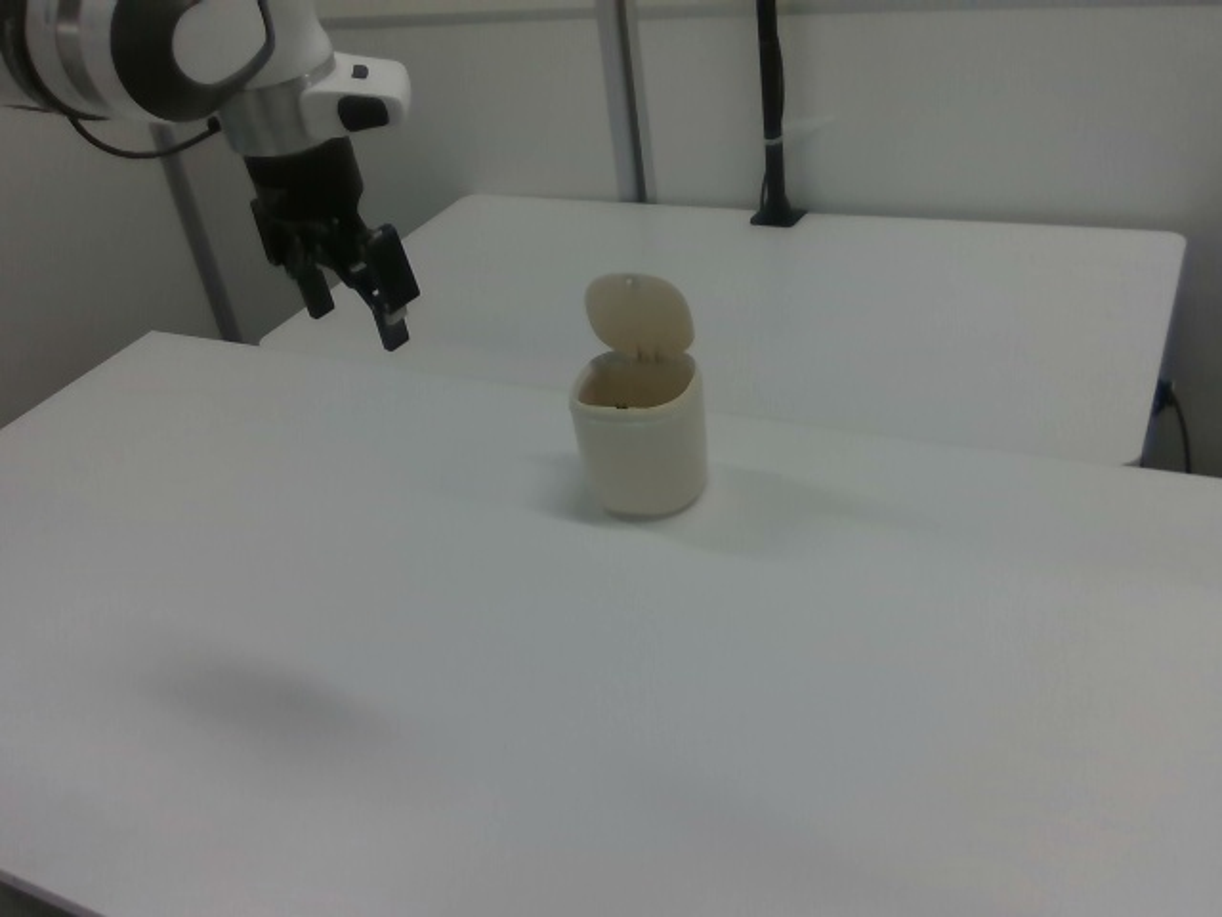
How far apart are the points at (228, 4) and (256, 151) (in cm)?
12.1
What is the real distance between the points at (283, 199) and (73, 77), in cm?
16.6
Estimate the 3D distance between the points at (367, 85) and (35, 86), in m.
0.20
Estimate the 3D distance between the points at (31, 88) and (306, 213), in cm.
18.5
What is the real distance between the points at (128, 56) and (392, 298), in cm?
24.8
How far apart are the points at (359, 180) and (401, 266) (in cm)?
6.9
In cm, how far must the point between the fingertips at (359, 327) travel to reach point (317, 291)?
4.9
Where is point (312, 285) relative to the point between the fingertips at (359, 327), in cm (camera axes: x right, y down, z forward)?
-3.9, -3.4, 0.5
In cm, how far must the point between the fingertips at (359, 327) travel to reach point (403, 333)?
5.6
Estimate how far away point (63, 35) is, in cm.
65.7
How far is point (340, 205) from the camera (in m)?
0.82
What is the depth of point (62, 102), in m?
0.70
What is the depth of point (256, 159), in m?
0.81
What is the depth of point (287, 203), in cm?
81.1
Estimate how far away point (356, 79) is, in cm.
77.9
